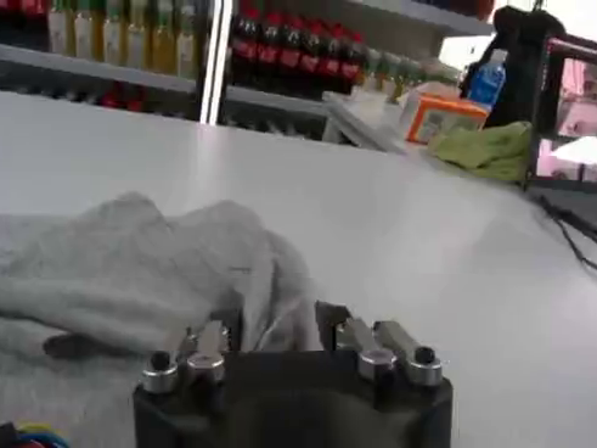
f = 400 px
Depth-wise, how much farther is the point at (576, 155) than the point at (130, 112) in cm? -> 14.2 cm
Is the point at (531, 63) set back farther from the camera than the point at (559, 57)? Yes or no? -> yes
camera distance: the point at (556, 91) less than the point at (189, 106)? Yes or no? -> yes
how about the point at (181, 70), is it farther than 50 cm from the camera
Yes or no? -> yes
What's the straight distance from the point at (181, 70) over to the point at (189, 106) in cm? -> 24.1 cm
